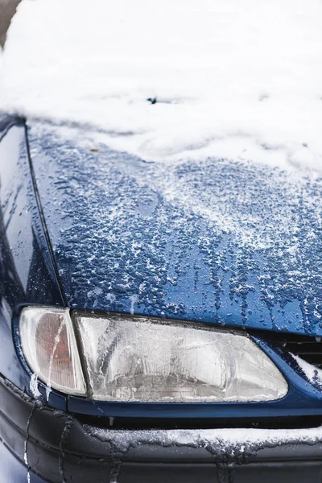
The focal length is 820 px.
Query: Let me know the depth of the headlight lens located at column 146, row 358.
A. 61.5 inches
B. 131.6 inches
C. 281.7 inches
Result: A
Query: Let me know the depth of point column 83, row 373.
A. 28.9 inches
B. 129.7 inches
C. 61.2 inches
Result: C
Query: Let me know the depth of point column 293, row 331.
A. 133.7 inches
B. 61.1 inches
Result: B
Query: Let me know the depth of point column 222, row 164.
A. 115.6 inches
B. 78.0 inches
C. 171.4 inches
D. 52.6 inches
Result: B
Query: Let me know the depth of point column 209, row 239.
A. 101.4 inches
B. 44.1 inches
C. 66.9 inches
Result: C
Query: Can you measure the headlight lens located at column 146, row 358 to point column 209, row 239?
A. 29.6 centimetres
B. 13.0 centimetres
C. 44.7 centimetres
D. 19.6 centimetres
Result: A
